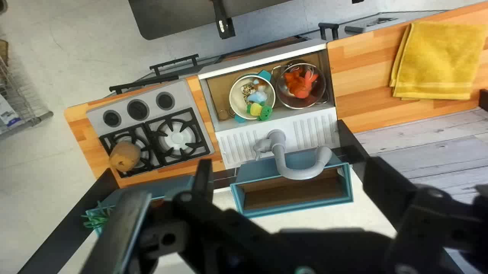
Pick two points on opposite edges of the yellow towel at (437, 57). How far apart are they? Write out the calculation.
Real size ≈ 17.2 cm
Edges: (435, 98), (440, 23)
Size in pixels = √((440 − 435)² + (98 − 23)²) = 75 px
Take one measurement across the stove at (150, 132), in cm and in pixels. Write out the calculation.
Real size ≈ 21.9 cm
Edges: (137, 94), (162, 167)
Size in pixels = √((162 − 137)² + (167 − 94)²) = 77 px
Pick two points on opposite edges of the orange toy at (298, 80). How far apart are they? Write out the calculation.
Real size ≈ 8.1 cm
Edges: (284, 74), (311, 87)
Size in pixels = √((311 − 284)² + (87 − 74)²) = 30 px
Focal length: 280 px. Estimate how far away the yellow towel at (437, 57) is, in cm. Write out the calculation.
Depth = focal length × real size ÷ size in pixels = 280 × 17.2 ÷ 75 = 64.2 cm
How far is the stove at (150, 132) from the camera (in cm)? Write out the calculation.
Depth = focal length × real size ÷ size in pixels = 280 × 21.9 ÷ 77 = 79.6 cm
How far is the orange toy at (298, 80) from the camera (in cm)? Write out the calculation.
Depth = focal length × real size ÷ size in pixels = 280 × 8.1 ÷ 30 = 75.6 cm
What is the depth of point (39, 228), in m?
1.736
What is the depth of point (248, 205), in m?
0.743
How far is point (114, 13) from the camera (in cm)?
121.2
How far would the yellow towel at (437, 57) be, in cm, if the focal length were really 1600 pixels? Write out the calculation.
Depth = focal length × real size ÷ size in pixels = 1600 × 17.2 ÷ 75 = 366.9 cm
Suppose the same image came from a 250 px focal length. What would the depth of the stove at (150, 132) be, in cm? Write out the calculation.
Depth = focal length × real size ÷ size in pixels = 250 × 21.9 ÷ 77 = 71.1 cm
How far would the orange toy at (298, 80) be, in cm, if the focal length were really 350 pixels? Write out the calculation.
Depth = focal length × real size ÷ size in pixels = 350 × 8.1 ÷ 30 = 94.5 cm
